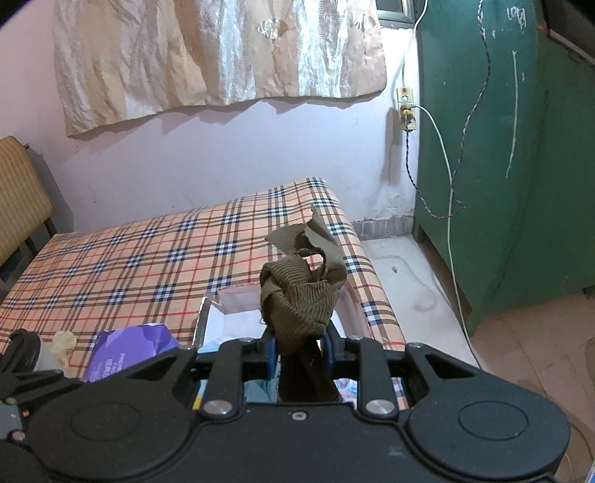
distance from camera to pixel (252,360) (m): 0.09
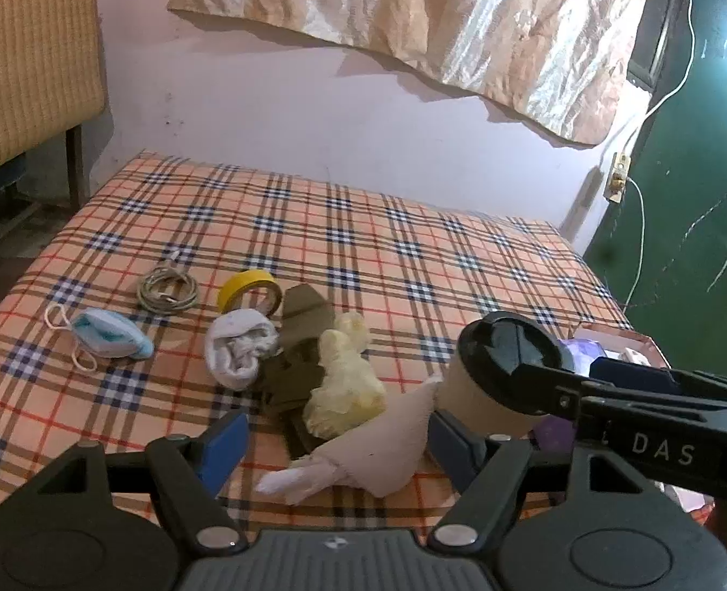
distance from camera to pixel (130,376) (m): 0.29
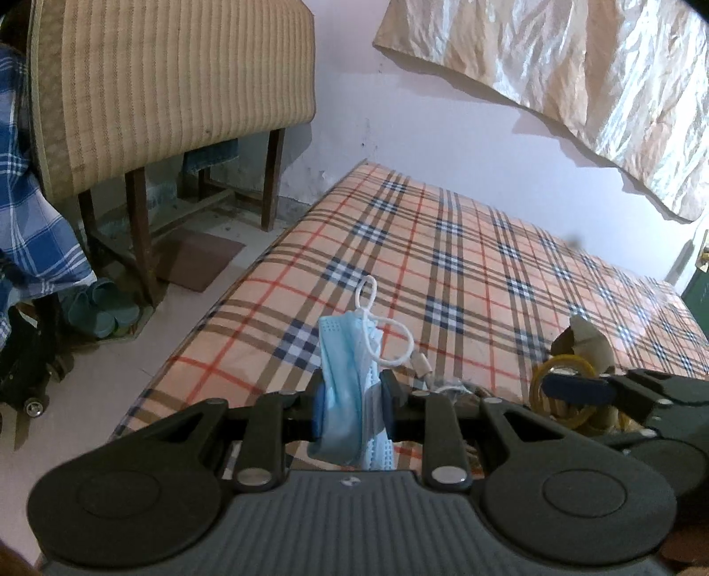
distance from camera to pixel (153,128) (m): 0.44
